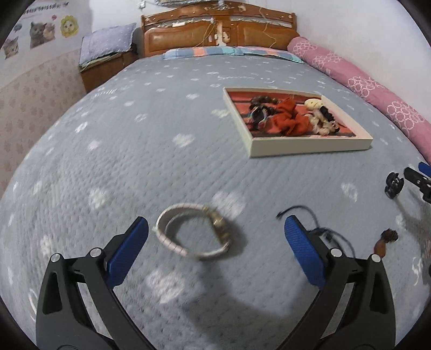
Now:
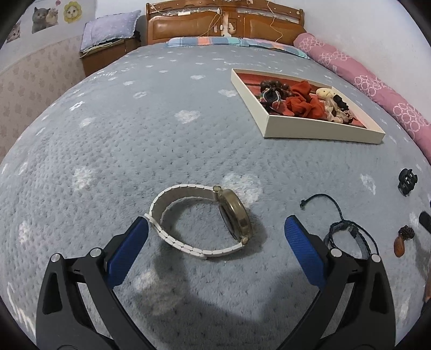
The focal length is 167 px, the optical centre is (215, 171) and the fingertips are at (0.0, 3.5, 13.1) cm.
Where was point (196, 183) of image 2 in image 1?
[191, 202]
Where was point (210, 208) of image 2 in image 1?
[202, 221]
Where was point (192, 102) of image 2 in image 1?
[187, 125]
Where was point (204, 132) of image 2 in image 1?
[198, 155]
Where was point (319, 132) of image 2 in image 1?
[302, 147]
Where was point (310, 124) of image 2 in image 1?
[293, 142]
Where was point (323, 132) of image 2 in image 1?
[307, 147]
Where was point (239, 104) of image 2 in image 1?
[229, 125]
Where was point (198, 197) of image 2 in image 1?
[193, 212]
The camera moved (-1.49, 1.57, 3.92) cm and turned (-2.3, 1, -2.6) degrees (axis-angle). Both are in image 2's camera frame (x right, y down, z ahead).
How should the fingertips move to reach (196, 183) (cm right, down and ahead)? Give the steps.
Same point in image 1: (191, 202)
Lens distortion: too large to triangulate
Depth by eye ~ 16.0 cm
Right of the camera = (x - centre x) * depth / focal length = (196 - 215) * 16.0 / 167 = -1.8 cm
Down from the camera = (y - centre y) * depth / focal length = (183 - 171) * 16.0 / 167 = 1.1 cm
Offset = (right, down, depth) - fingertips = (-1.8, 1.1, 16.0) - (0.0, 3.5, 13.1) = (-1.8, -2.4, 2.9) cm
If I closed now, would that point be between the fingertips? no
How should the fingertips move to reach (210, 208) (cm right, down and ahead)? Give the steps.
Same point in image 1: (202, 221)
Lens distortion: small
Corrected for the turn = (202, 221) rotated by (2.3, -1, 2.6) degrees = (197, 213)
Shift in x = 197 - 210 = -13 px
Pixels from centre = 197 - 215 = -18 px
Depth = (focal length * move right - pixels from centre * move ahead) / shift = (167 * (-1.49) - (-18) * 3.92) / (-13) = (-248.83 - (-70.56)) / (-13) = -178.27 / (-13) = 13.7 cm
Right of the camera = (x - centre x) * depth / focal length = (210 - 215) * 13.7 / 167 = -0.4 cm
Down from the camera = (y - centre y) * depth / focal length = (208 - 171) * 13.7 / 167 = 3.0 cm
Offset = (right, down, depth) - fingertips = (-0.4, 3.0, 13.7) - (0.0, 3.5, 13.1) = (-0.4, -0.5, 0.6) cm
If I closed now, would that point be between the fingertips? maybe
